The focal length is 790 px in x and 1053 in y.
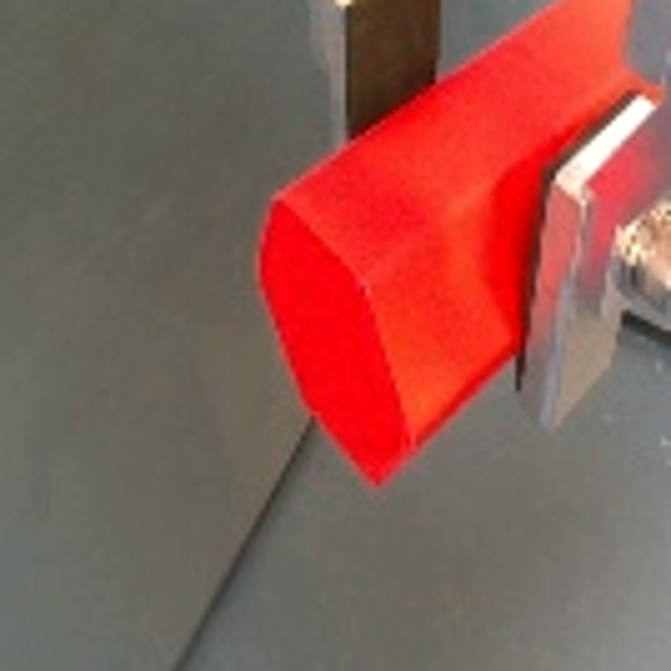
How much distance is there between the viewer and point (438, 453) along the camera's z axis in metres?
0.347

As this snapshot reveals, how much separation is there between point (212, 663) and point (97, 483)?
6.9cm

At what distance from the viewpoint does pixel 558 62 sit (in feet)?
0.478

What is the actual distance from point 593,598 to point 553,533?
0.089ft

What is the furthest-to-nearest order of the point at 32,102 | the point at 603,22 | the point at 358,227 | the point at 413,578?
the point at 413,578, the point at 32,102, the point at 603,22, the point at 358,227

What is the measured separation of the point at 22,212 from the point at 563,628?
231 millimetres

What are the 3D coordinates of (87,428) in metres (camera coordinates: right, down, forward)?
(-0.087, 0.025, 0.287)

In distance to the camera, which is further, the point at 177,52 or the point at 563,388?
the point at 177,52

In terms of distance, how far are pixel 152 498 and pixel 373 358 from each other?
0.196m

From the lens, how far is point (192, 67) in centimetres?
33.6

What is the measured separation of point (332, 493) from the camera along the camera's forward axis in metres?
0.339

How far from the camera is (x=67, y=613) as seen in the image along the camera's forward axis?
0.896ft

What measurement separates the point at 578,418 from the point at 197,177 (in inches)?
7.24

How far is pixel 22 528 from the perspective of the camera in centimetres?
26.8

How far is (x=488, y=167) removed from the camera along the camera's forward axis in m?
0.129

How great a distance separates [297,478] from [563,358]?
0.232 meters

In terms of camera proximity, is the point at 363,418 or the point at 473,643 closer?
the point at 363,418

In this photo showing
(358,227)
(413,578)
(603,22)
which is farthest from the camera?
(413,578)

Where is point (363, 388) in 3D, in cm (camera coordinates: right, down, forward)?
(0.5, 0.7, 12.8)

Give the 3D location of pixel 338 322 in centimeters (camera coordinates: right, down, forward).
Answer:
(0.1, -0.1, 12.6)

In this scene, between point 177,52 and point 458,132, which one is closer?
point 458,132

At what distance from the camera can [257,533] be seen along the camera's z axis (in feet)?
1.086

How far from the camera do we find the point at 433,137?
134mm
